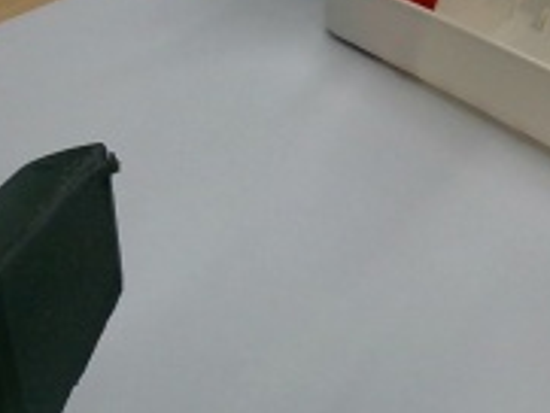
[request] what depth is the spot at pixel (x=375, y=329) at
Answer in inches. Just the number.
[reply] 10.8
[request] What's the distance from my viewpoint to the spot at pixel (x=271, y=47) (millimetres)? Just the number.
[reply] 425
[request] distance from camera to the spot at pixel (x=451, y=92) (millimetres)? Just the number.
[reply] 388
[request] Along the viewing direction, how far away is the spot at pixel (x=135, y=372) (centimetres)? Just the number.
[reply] 25.2
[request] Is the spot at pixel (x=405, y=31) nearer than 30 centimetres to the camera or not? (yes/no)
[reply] no
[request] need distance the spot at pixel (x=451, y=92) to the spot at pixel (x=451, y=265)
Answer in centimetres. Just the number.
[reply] 13.0
